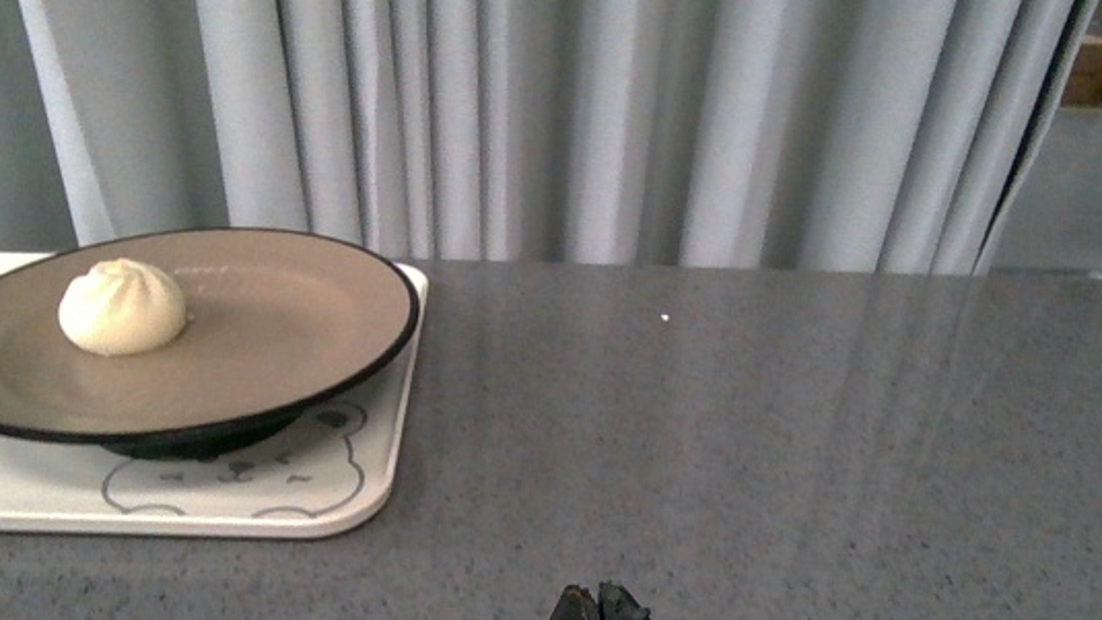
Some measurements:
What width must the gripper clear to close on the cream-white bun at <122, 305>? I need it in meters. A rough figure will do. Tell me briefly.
roughly 0.06 m
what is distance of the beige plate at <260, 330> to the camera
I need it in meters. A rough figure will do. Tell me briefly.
Roughly 0.45 m from the viewpoint.
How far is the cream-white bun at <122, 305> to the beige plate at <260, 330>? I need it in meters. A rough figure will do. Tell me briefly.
Straight line: 0.07 m.
